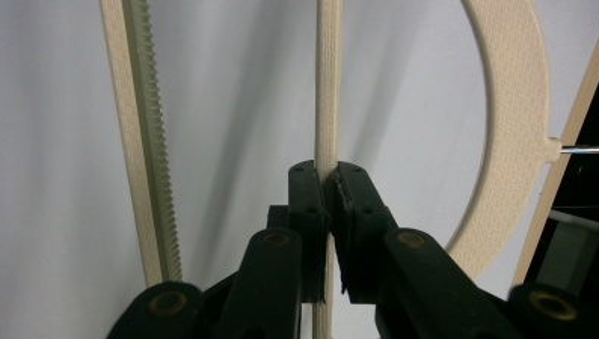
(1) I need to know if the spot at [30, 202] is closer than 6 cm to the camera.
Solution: no
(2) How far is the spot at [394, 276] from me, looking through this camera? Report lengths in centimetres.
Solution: 6.2 cm
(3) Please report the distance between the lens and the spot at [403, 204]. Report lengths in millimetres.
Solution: 244 mm
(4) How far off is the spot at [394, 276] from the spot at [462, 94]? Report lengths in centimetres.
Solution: 23.6 cm
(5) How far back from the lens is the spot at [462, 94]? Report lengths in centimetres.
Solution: 25.6 cm
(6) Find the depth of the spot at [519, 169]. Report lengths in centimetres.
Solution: 8.5 cm
